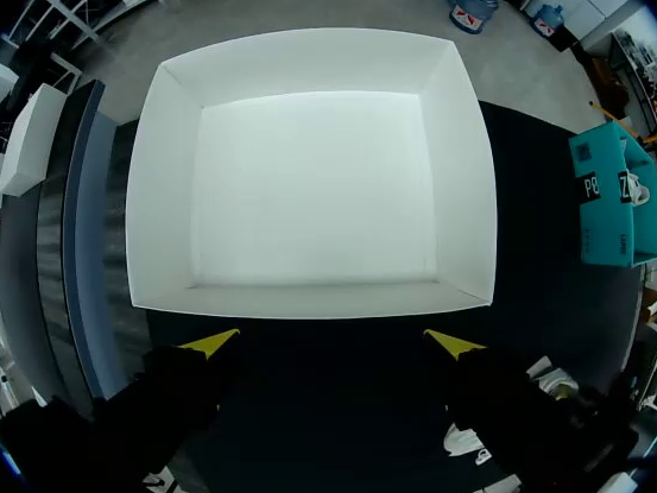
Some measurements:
What's the range from the camera to the shoebox @ (166, 187)?
Answer: 27.8 cm.
what depth is the spot at (257, 81) at
Answer: 30.0 cm.
depth of the spot at (179, 92)
Answer: 26.7 cm.
